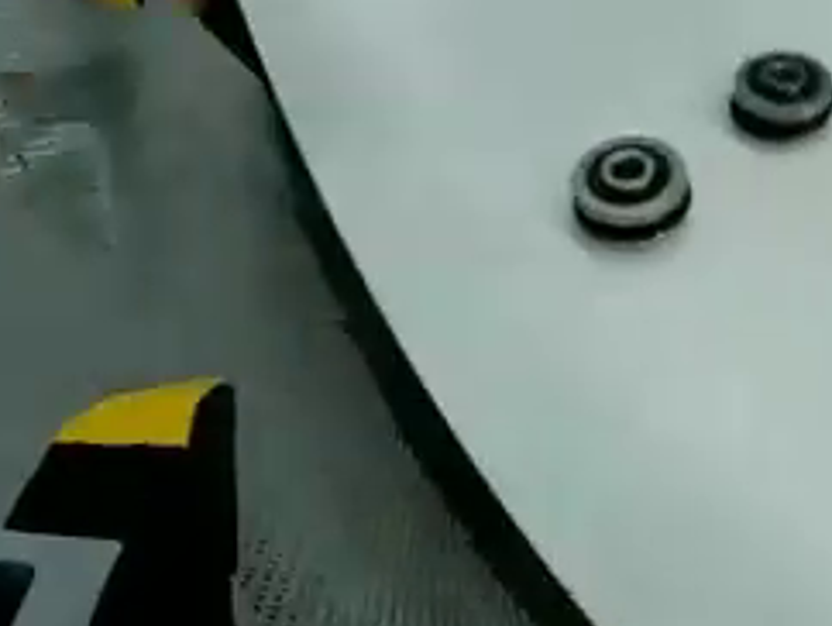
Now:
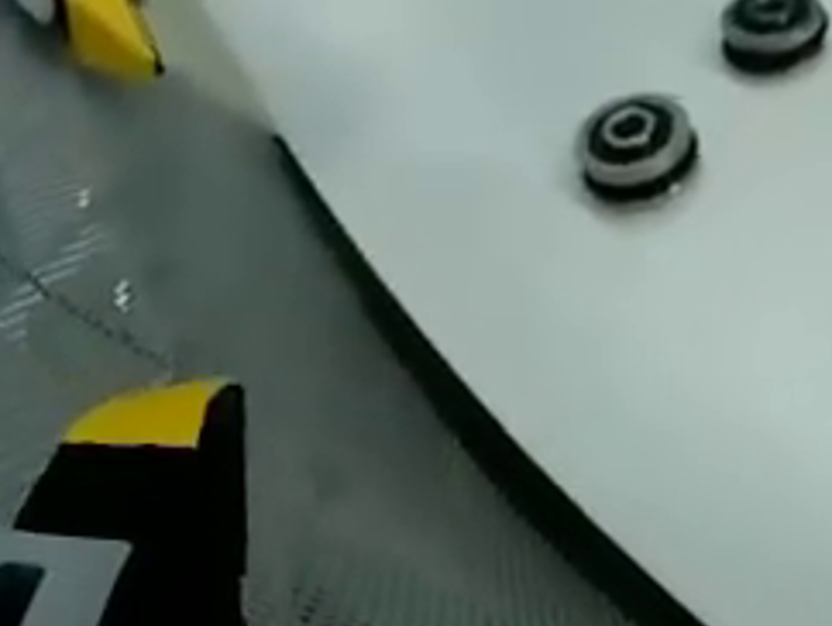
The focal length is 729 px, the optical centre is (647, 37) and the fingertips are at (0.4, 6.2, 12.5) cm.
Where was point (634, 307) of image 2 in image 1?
[615, 353]
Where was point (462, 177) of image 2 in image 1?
[456, 202]
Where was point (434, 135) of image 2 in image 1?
[432, 143]
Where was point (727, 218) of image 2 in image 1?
[713, 276]
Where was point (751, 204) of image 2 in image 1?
[738, 266]
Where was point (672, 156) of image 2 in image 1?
[665, 205]
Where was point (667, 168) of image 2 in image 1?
[660, 216]
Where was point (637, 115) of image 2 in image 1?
[637, 158]
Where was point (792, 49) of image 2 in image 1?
[799, 122]
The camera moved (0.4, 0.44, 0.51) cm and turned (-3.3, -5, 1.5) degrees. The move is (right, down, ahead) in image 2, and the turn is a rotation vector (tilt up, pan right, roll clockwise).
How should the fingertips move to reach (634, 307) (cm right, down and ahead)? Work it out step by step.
In image 1: (615, 353)
Lens distortion: too large to triangulate
Estimated depth ≈ 21.8 cm
Right of the camera ≈ -0.4 cm
Down from the camera ≈ 8.5 cm
From the fingertips = (right, down, depth) - fingertips = (-0.4, 8.5, 21.8) - (0.4, 6.2, 12.5) = (-0.8, 2.3, 9.3) cm
Would closing now pinch that exact spot? no
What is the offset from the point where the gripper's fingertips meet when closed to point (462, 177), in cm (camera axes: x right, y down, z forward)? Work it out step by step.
In image 1: (456, 202)
Lens distortion: too large to triangulate
Estimated depth ≈ 28.4 cm
Right of the camera ≈ -7.5 cm
Down from the camera ≈ 5.6 cm
From the fingertips = (right, down, depth) - fingertips = (-7.5, 5.6, 28.4) - (0.4, 6.2, 12.5) = (-7.9, -0.6, 15.9) cm
Would closing now pinch that exact spot? no
